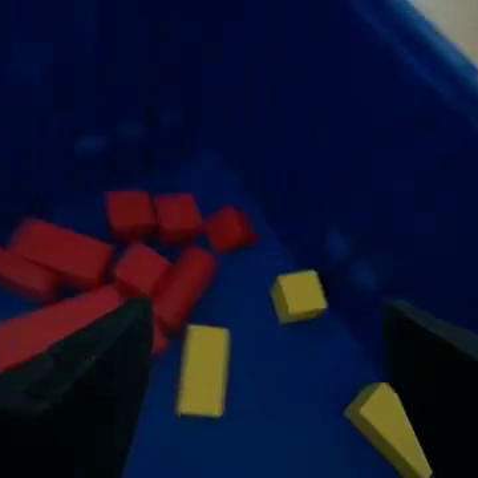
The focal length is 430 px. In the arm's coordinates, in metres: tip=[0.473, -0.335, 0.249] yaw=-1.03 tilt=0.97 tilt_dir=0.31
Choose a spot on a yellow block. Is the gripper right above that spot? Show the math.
Yellow block: pixel (203, 356)
Spot straight below the gripper: (142, 436)
Gap right in the picture ~ 0.034 m
Gap up in the picture ~ 0.049 m
Picture right, in the arm's axes = (cos(yaw), sin(yaw)) = (cos(-1.03), sin(-1.03)) = (0.515, -0.857)
Picture up, in the arm's axes = (-sin(yaw), cos(yaw)) = (0.857, 0.515)
Move = gap right * picture right + gap up * picture up = 0.034 * (0.515, -0.857) + 0.049 * (0.857, 0.515) = (0.060, -0.004) m
Target = tip + move = (0.473, -0.335) + (0.060, -0.004) = (0.533, -0.339) m
Distance to move = sqrt(0.060**2 + (-0.004)**2) = 0.060 m
Lined up (within 0.02 m)? 0.060 >= 0.02, so no
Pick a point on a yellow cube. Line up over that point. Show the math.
Yellow cube: pixel (298, 291)
Spot straight below the gripper: (142, 436)
Gap right in the picture ~ 0.098 m
Gap up in the picture ~ 0.097 m
Picture right, in the arm's axes = (cos(yaw), sin(yaw)) = (cos(-1.03), sin(-1.03)) = (0.515, -0.857)
Picture up, in the arm's axes = (-sin(yaw), cos(yaw)) = (0.857, 0.515)
Move = gap right * picture right + gap up * picture up = 0.098 * (0.515, -0.857) + 0.097 * (0.857, 0.515) = (0.134, -0.034) m
Target = tip + move = (0.473, -0.335) + (0.134, -0.034) = (0.607, -0.369) m
Distance to move = sqrt(0.134**2 + (-0.034)**2) = 0.138 m
Already lined up (within 0.02 m)? 0.138 >= 0.02, so no
